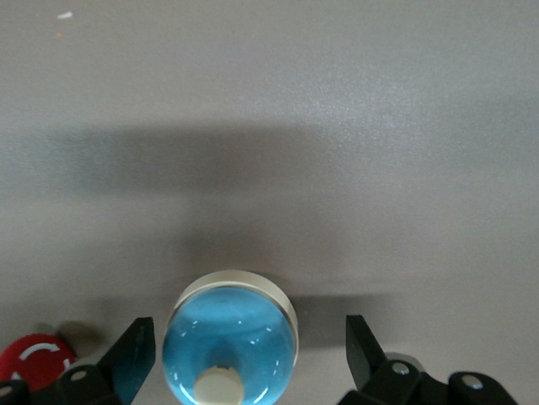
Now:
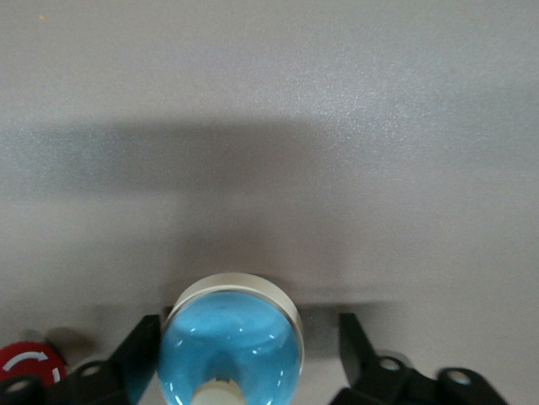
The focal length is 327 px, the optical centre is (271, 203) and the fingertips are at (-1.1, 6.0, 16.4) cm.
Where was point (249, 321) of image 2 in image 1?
[247, 314]
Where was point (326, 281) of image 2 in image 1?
[319, 278]
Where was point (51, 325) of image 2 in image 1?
[63, 318]
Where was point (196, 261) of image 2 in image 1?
[199, 259]
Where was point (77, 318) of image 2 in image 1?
[86, 312]
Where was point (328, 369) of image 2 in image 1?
[322, 360]
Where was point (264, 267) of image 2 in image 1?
[261, 264]
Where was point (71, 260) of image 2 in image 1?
[81, 258]
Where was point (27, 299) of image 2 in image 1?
[40, 295]
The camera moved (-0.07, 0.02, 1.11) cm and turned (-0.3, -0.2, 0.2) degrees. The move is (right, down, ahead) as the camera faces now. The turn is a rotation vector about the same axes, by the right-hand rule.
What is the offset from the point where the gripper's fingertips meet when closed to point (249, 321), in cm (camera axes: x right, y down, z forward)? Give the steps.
Same point in image 1: (247, 314)
Lens distortion: small
Without the rotation = (247, 314) rotated by (0.3, 0.2, -0.2) degrees = (249, 312)
Disparity in y = 312 - 321 = -9 px, too small to triangulate
Depth ≈ 12.2 cm
Right of the camera = (x - centre x) · depth / focal length = (249 - 271) · 12.2 / 327 = -0.8 cm
Down from the camera = (y - centre y) · depth / focal length = (321 - 203) · 12.2 / 327 = 4.4 cm
Offset = (right, down, depth) - fingertips = (-0.8, 4.4, 12.2) - (-1.1, 6.0, 16.4) = (0.3, -1.6, -4.2) cm
Between the fingers? no
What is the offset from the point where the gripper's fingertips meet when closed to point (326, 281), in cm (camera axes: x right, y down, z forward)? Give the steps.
Same point in image 1: (319, 278)
Lens distortion: small
Without the rotation = (319, 278) rotated by (0.3, 0.2, -0.2) degrees = (320, 276)
Disparity in x = 320 - 326 = -6 px, too small to triangulate
Depth ≈ 14.4 cm
Right of the camera = (x - centre x) · depth / focal length = (326 - 271) · 14.4 / 327 = 2.4 cm
Down from the camera = (y - centre y) · depth / focal length = (281 - 203) · 14.4 / 327 = 3.4 cm
Offset = (right, down, depth) - fingertips = (2.4, 3.4, 14.4) - (-1.1, 6.0, 16.4) = (3.5, -2.6, -2.0) cm
Between the fingers? no
